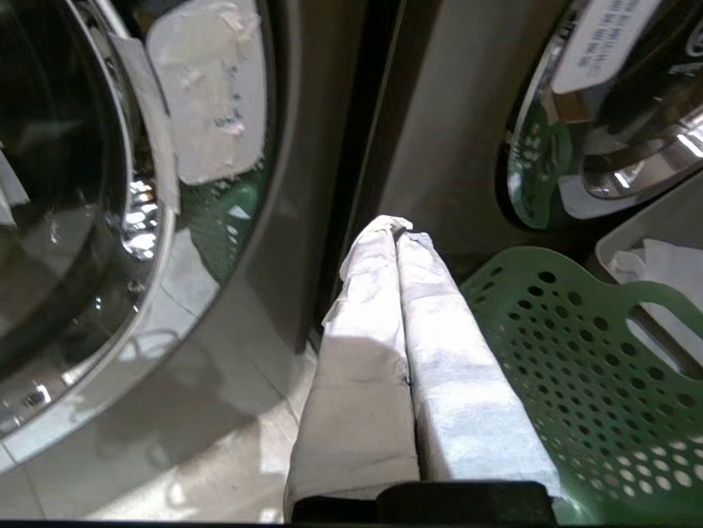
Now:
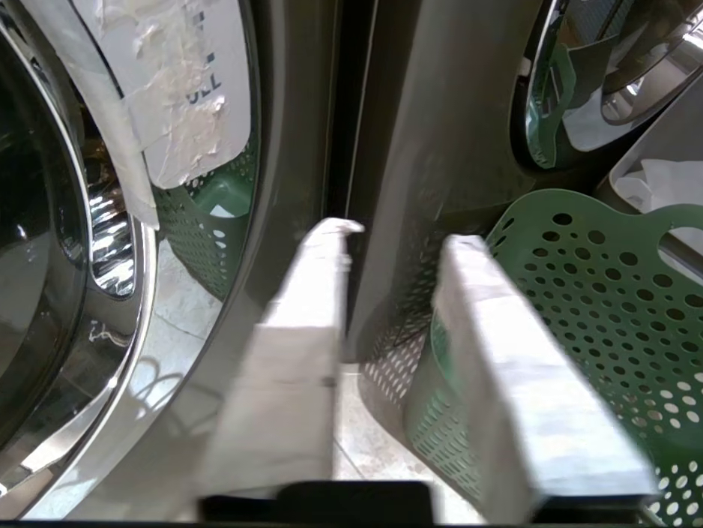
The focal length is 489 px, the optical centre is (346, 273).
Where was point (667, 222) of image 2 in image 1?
[636, 295]
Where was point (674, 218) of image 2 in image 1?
[643, 293]
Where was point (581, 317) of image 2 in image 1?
[555, 372]
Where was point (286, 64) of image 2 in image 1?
[297, 107]
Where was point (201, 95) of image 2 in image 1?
[226, 122]
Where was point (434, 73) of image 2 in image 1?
[426, 131]
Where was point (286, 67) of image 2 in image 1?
[297, 109]
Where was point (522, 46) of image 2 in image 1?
[503, 119]
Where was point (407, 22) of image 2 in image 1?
[405, 88]
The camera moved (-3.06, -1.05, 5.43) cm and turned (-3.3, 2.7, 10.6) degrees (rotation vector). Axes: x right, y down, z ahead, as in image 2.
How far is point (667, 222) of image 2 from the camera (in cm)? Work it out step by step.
Match in image 1: (636, 295)
Lens distortion: small
Without the rotation = (636, 295) rotated by (3.3, -2.7, -10.6) degrees = (603, 216)
Parallax in x = 603 - 667 = -64 px
Pixels from centre = 603 - 346 = 257 px
Depth = (focal length * move right - pixels from centre * move ahead) / parallax = (489 * (-3.06) - 257 * 5.43) / (-64) = (-1496.34 - 1395.51) / (-64) = -2891.85 / (-64) = 45.2 cm
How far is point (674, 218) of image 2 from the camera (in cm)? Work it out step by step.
Match in image 1: (643, 293)
Lens distortion: small
Without the rotation = (643, 293) rotated by (3.3, -2.7, -10.6) degrees = (609, 213)
Parallax in x = 609 - 674 = -65 px
Pixels from centre = 609 - 346 = 263 px
Depth = (focal length * move right - pixels from centre * move ahead) / parallax = (489 * (-3.06) - 263 * 5.43) / (-65) = (-1496.34 - 1428.09) / (-65) = -2924.43 / (-65) = 45.0 cm
